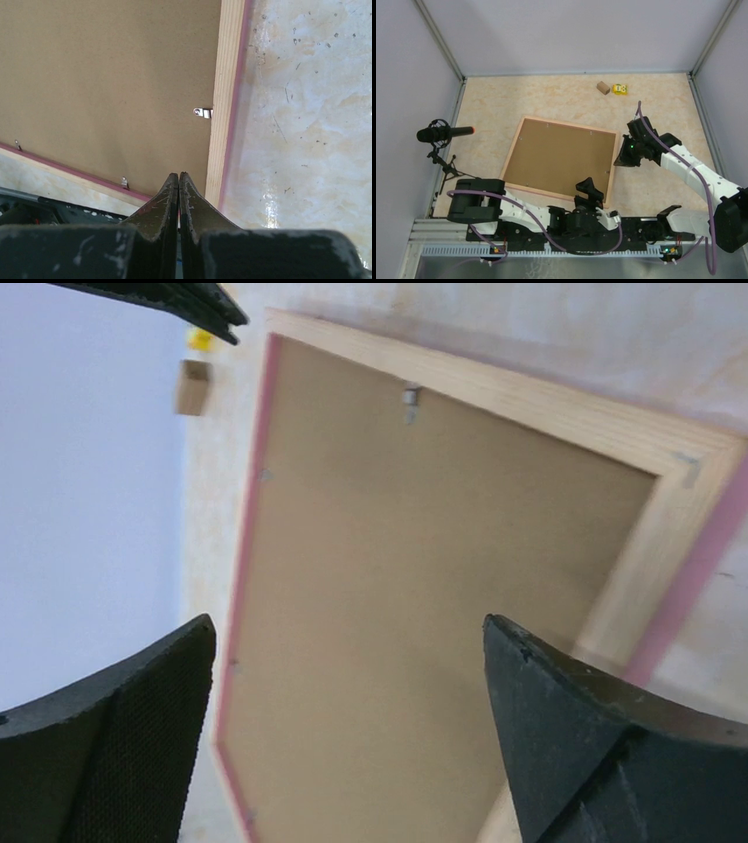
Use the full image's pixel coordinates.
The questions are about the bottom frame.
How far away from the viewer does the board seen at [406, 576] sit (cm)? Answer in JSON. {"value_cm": 25.9}
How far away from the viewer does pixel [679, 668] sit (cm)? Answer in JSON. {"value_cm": 15.1}
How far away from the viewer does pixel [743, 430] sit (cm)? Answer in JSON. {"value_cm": 13.6}
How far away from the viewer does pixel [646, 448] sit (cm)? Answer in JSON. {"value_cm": 15.7}
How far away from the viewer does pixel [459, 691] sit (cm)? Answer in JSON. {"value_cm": 22.9}
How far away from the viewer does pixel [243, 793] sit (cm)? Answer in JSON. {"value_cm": 49.8}
